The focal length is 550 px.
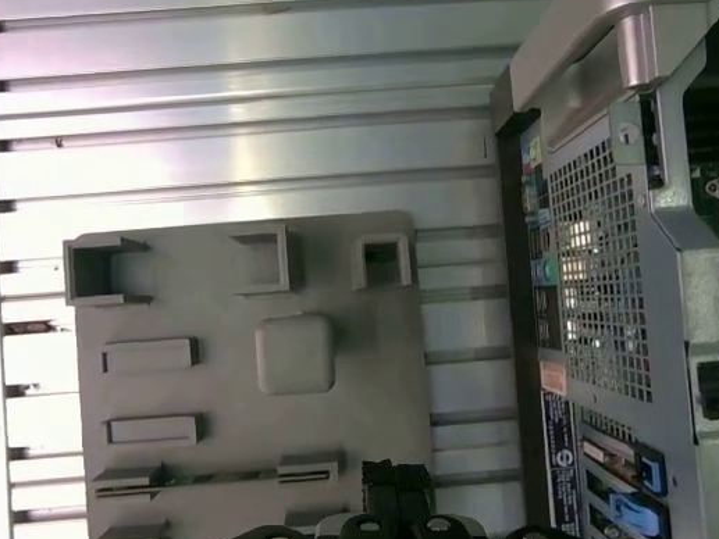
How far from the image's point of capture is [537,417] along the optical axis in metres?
0.34

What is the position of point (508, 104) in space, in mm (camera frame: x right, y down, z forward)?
(86, -95, 319)

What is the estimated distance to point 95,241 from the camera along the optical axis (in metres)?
0.31

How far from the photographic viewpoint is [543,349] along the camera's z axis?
331mm

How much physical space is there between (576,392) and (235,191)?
0.24 metres

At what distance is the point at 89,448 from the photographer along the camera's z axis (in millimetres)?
339

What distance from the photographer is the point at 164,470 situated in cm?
33.9

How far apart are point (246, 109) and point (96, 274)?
0.14m

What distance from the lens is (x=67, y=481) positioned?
1.134ft

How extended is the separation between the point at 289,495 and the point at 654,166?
0.27 meters

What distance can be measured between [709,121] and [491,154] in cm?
13.7

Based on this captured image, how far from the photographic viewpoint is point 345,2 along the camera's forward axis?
1.201ft

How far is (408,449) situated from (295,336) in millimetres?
171

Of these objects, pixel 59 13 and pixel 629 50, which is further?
pixel 59 13

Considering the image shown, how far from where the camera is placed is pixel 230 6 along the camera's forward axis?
36.5 centimetres

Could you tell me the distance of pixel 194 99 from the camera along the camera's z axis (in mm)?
361

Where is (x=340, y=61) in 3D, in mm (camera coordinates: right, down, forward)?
(-13, -137, 364)

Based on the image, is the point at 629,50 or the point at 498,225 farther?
the point at 498,225

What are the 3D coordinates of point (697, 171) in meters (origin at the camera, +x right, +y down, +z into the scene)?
(0.213, -0.062, 0.344)

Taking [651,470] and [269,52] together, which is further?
[269,52]

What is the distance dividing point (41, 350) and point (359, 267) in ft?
0.70
